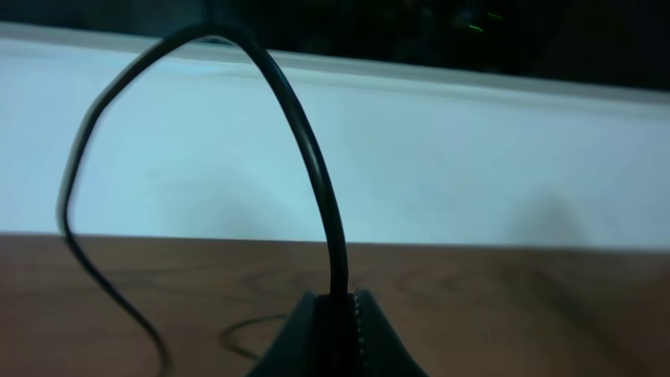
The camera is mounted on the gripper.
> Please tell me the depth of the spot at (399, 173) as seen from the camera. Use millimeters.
628 mm
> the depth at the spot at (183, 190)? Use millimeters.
613 mm
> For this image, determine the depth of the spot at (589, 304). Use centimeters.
70.7 cm
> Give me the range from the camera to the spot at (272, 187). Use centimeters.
62.8 cm
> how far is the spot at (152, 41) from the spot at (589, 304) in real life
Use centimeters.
93.8 cm
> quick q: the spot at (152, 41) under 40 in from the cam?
yes
